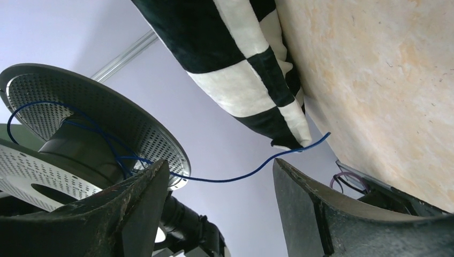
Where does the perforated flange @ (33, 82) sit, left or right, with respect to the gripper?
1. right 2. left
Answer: 2. left
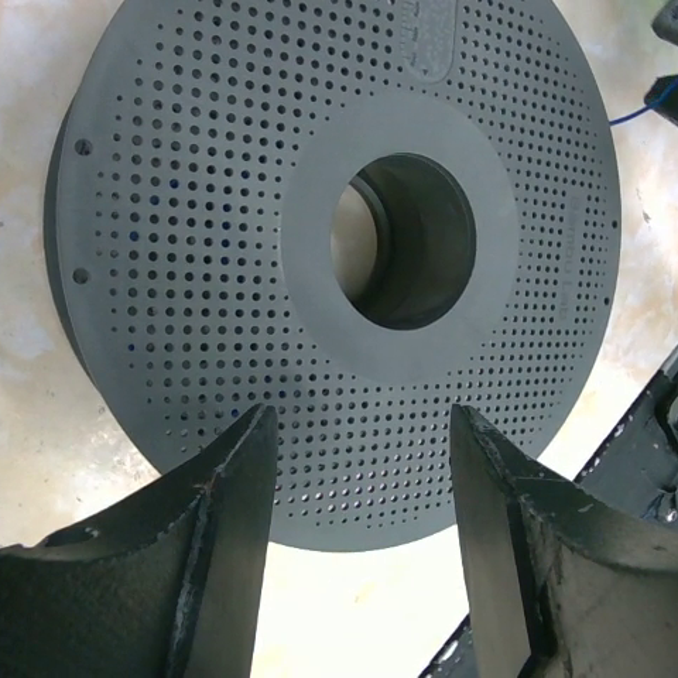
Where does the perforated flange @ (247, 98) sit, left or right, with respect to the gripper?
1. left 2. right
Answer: 1. left
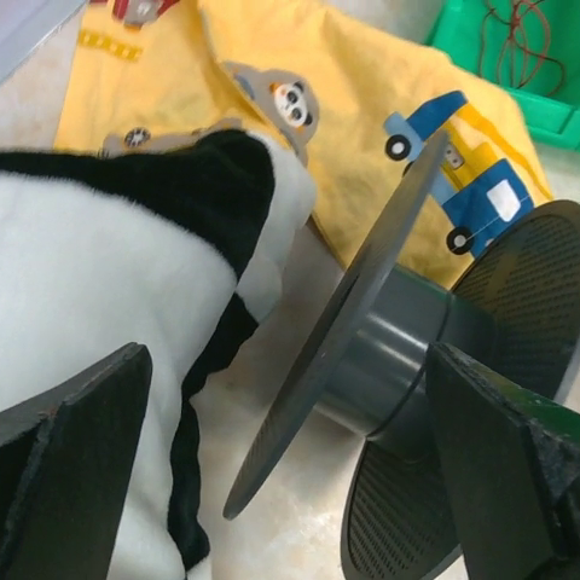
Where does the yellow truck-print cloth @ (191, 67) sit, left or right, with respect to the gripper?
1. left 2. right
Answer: 1. left
